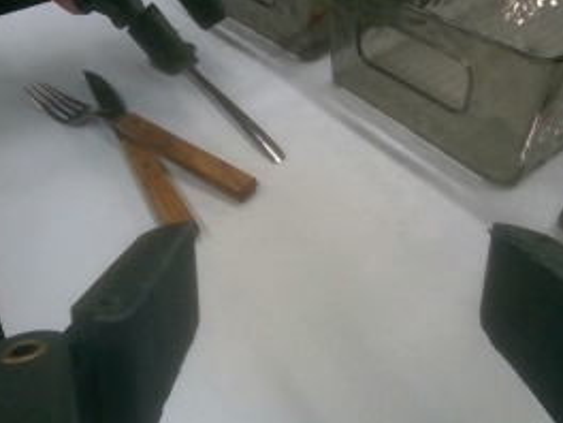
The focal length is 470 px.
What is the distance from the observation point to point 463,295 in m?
0.206

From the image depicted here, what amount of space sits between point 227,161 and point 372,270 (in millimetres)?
116

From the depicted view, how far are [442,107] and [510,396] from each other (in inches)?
5.81

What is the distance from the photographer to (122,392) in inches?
2.68

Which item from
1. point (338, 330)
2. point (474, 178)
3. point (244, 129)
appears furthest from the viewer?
point (244, 129)

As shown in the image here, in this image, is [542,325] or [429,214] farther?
[429,214]

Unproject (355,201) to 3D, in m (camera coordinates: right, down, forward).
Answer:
(0.040, -0.005, 0.251)

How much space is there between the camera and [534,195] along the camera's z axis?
0.791ft

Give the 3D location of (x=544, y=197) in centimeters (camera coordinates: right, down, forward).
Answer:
(13.9, -0.7, 23.9)

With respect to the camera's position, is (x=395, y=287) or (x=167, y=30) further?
(x=167, y=30)

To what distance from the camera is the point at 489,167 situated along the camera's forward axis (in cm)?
24.3

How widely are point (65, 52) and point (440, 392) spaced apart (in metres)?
0.387

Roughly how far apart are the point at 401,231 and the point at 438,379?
7.7 centimetres

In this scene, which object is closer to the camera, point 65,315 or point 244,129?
point 65,315

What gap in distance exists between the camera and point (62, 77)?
36.9cm

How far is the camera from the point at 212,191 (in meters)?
0.267

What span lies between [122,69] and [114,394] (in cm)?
34.6

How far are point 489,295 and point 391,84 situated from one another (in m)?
0.202

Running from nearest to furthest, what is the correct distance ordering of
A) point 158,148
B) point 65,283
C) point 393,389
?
point 393,389
point 65,283
point 158,148

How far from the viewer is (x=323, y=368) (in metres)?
0.190

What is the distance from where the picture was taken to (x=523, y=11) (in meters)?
0.370

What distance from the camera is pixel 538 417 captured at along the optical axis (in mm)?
168

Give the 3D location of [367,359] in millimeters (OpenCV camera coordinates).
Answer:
(36, 62, 190)
